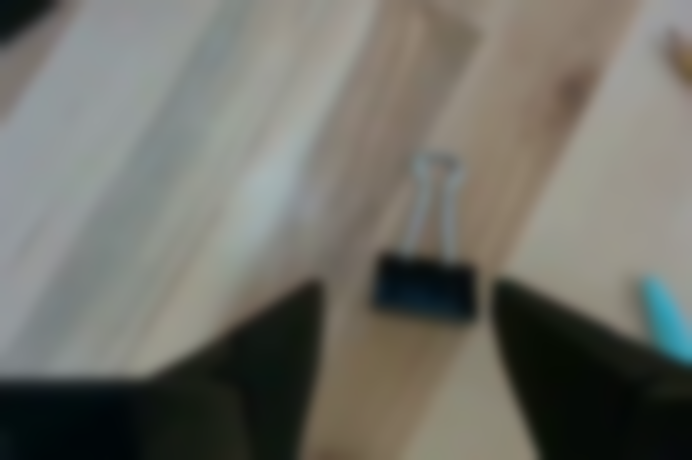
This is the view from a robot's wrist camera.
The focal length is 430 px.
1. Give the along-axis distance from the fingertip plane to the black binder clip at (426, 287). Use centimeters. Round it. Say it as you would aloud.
three centimetres
